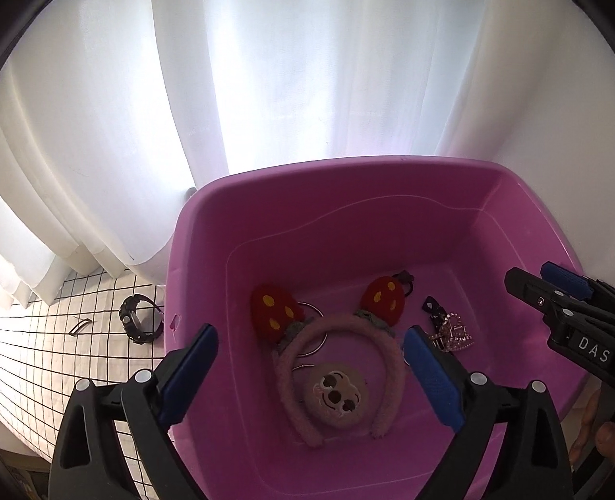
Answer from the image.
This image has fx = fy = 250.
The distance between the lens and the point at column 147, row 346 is 10.6 in.
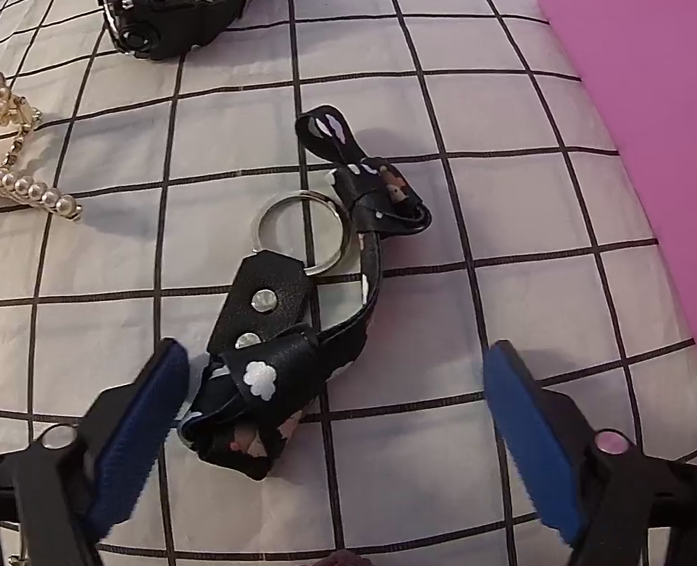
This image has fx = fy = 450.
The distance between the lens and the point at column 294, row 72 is 6.0 in.
